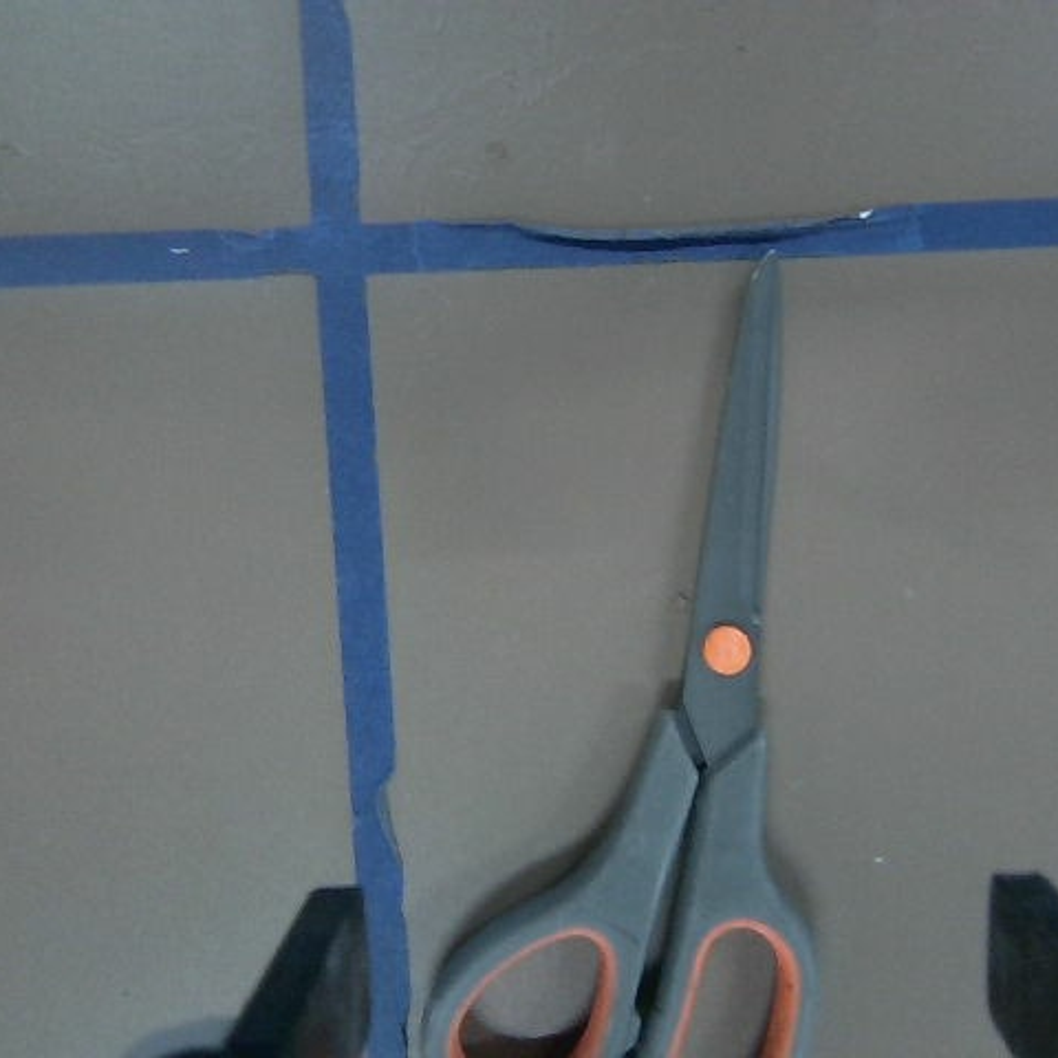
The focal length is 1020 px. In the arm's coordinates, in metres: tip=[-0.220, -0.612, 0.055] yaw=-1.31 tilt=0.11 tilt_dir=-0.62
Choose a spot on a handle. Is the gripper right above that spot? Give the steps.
Handle: pixel (730, 893)
Where the gripper would land: (634, 804)
Offset right in the picture ~ 0.019 m
Offset up in the picture ~ -0.019 m
Picture right, in the arm's axes = (cos(yaw), sin(yaw)) = (cos(-1.31), sin(-1.31)) = (0.258, -0.966)
Picture up, in the arm's axes = (-sin(yaw), cos(yaw)) = (0.966, 0.258)
Move = offset right * picture right + offset up * picture up = 0.019 * (0.258, -0.966) + (-0.019) * (0.966, 0.258) = (-0.013, -0.023) m
Goal = tip + move = (-0.220, -0.612) + (-0.013, -0.023) = (-0.233, -0.635) m
Length of the move = sqrt((-0.013)**2 + (-0.023)**2) = 0.026 m
Lined up (within 0.02 m)? 0.026 >= 0.02, so no
